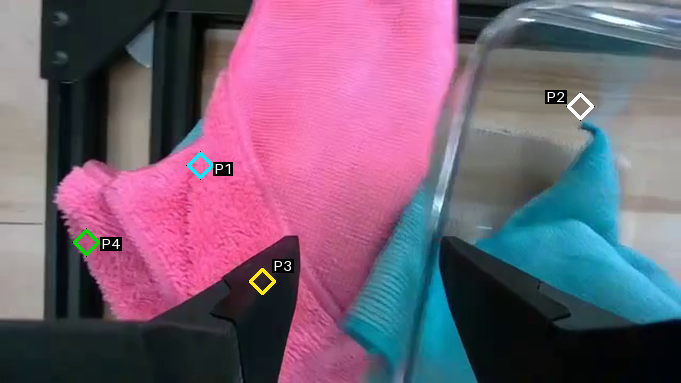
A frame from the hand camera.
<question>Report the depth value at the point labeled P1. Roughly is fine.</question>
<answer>155 millimeters from the camera.</answer>
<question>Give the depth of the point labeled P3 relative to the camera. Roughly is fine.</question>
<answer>Looks like 73 millimeters.</answer>
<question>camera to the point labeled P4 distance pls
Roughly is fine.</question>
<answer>Approximately 158 millimeters.</answer>
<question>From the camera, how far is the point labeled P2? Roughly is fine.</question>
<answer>Somewhere near 213 millimeters.</answer>
